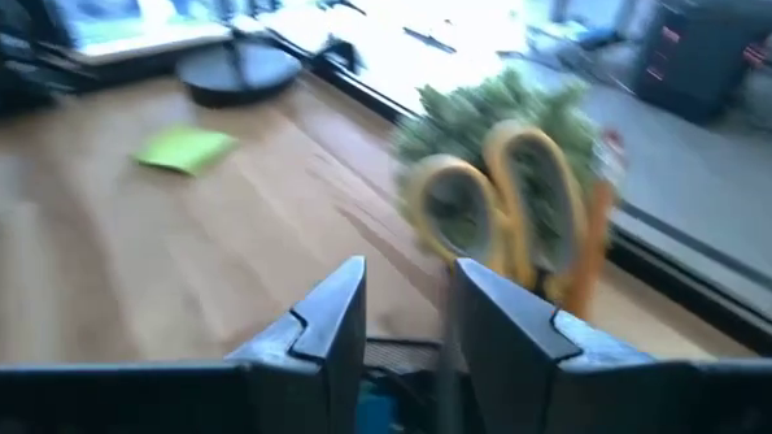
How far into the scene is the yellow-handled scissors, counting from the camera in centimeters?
approx. 18.8 cm
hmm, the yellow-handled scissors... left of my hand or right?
right
